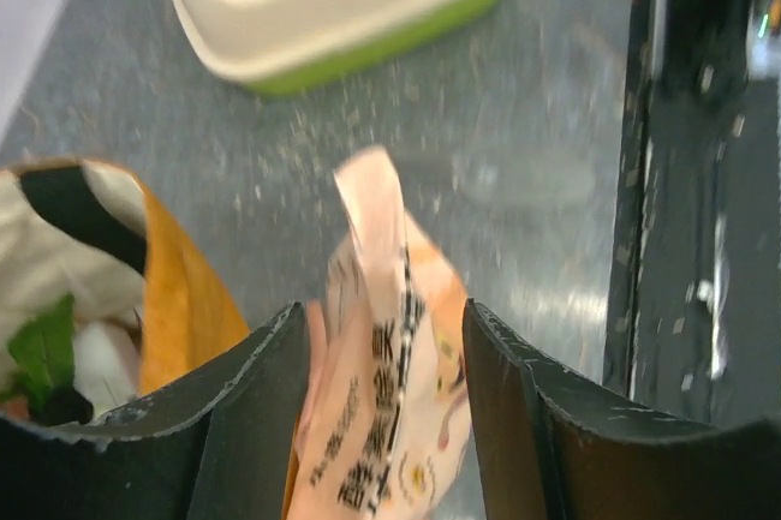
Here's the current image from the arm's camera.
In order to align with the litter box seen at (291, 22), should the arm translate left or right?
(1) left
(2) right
1
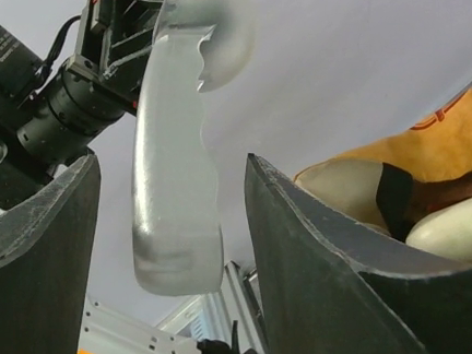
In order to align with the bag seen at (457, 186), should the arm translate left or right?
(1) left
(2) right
2
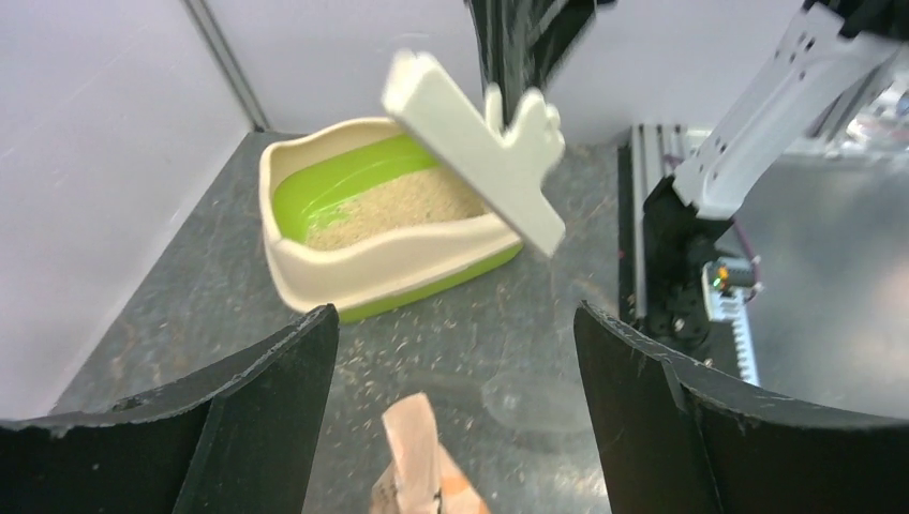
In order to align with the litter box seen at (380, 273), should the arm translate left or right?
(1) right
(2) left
2
